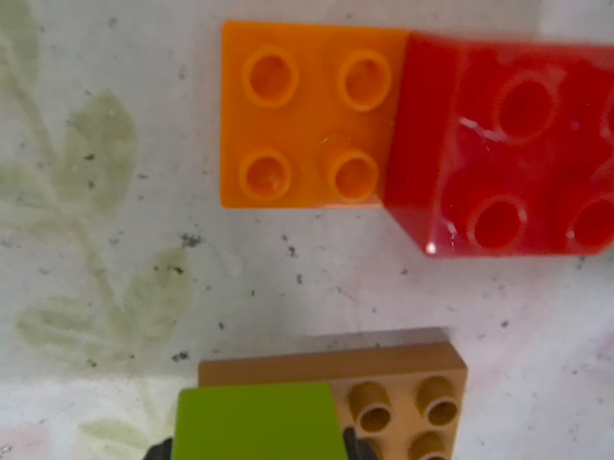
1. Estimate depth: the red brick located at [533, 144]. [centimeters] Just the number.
7.3
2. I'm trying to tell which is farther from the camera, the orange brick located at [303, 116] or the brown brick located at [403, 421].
brown brick
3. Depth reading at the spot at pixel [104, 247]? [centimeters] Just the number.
9.7
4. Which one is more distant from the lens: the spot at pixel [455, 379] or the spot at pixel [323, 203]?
spot at pixel [455, 379]
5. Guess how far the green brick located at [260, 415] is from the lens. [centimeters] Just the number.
9.2
